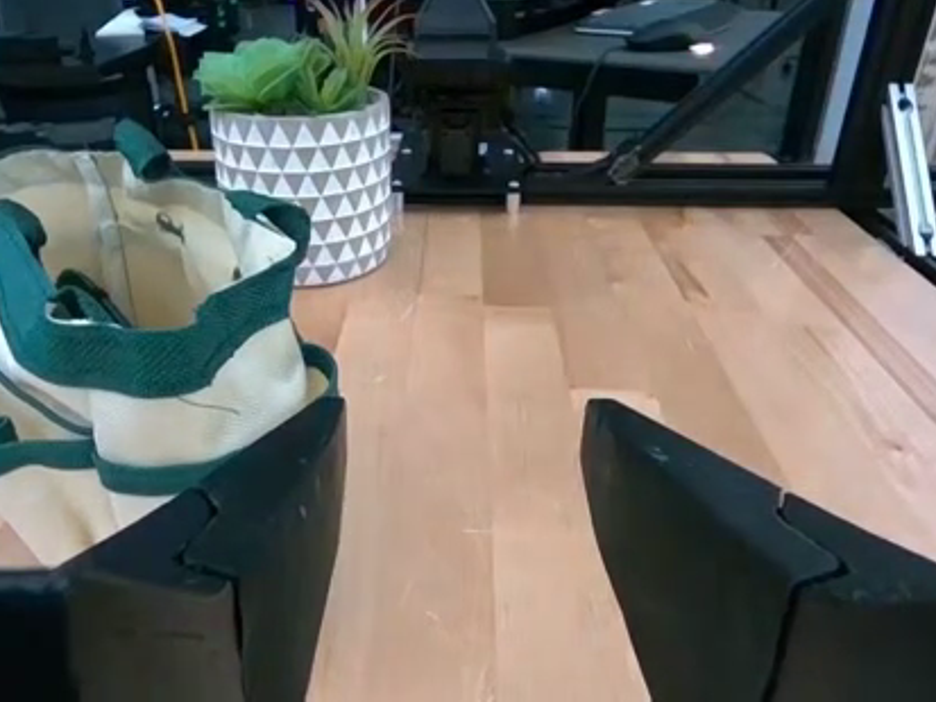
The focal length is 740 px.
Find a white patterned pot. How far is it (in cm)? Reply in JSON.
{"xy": [309, 159], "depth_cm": 50.4}
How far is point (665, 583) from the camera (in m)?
0.079
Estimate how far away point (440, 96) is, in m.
0.659
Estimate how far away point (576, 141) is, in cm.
116.6
